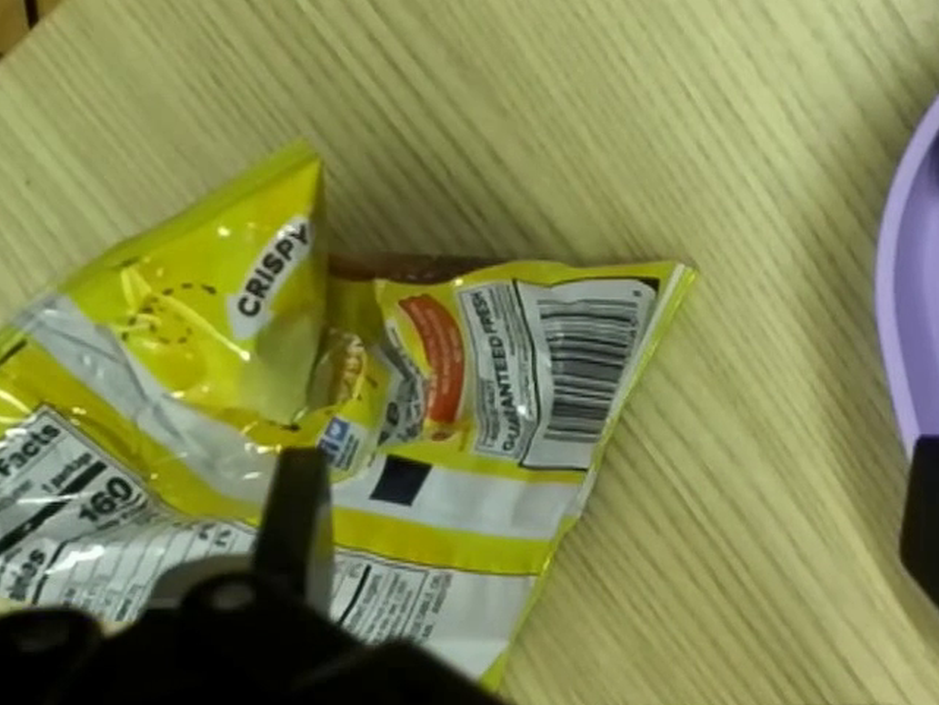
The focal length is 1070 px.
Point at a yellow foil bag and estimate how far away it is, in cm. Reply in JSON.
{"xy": [229, 348], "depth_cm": 20.1}
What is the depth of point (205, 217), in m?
0.194
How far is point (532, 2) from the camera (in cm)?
24.3
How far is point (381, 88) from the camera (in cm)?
25.3
